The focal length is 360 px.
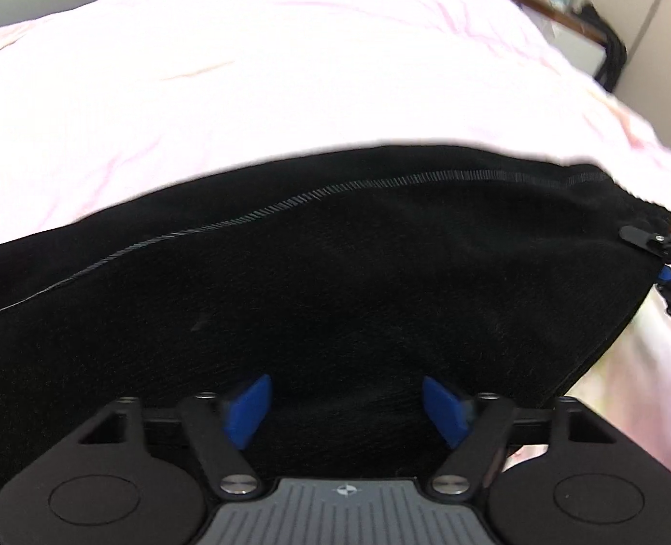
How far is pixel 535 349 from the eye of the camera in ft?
0.510

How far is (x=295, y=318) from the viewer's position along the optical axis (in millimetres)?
147

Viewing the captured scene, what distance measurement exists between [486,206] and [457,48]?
44.9 centimetres

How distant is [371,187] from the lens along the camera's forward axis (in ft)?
0.606

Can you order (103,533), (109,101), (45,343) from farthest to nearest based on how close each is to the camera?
(109,101) > (45,343) > (103,533)

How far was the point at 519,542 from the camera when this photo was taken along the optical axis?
3.8cm

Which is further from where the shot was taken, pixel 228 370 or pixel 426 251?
pixel 426 251

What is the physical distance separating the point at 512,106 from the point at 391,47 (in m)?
0.180

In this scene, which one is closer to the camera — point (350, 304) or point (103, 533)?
point (103, 533)

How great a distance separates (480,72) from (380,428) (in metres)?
0.496

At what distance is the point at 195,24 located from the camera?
15.58 inches

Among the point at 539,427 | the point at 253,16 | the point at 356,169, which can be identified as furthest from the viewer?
the point at 253,16

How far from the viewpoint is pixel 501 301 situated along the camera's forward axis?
164 mm

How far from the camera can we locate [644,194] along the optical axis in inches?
14.53

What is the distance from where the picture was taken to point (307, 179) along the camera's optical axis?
18.8 centimetres

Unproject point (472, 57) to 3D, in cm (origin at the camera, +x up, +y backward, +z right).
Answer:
(34.5, -46.4, 21.3)

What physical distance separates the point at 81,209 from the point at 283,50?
29.3 cm

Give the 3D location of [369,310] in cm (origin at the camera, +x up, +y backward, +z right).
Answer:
(-1.6, -15.3, 1.5)

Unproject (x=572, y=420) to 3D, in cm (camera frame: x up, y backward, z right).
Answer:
(-3.9, -7.5, 6.4)

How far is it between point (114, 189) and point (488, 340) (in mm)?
262

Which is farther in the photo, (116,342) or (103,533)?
(116,342)

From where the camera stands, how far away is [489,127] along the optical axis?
330mm

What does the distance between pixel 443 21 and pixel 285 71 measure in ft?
1.377
